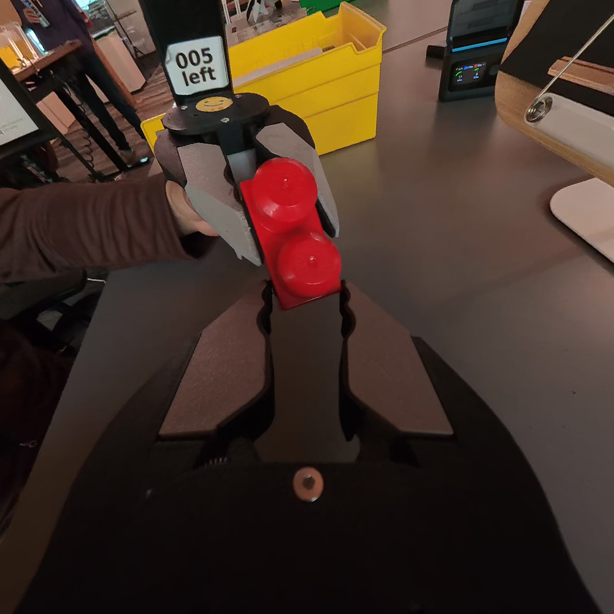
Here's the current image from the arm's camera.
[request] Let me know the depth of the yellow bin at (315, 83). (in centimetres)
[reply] 28.3 centimetres.
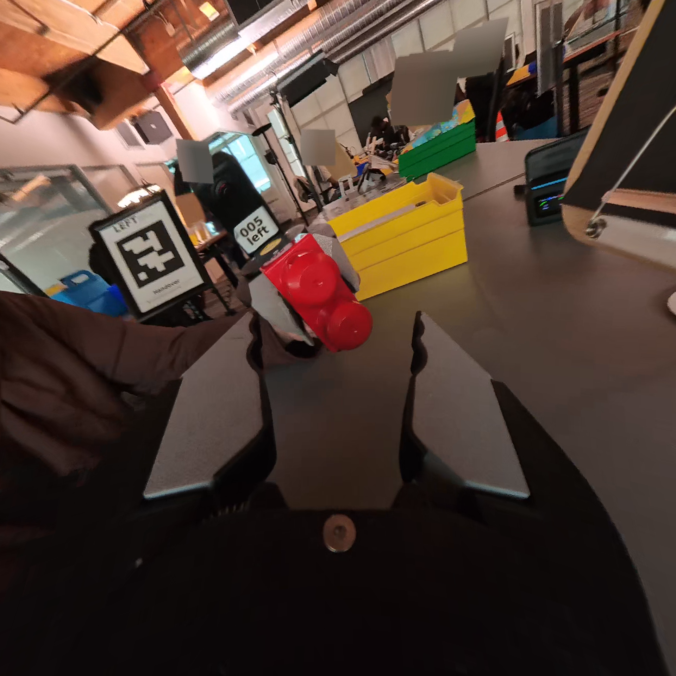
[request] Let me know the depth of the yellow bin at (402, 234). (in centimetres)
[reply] 38.8 centimetres.
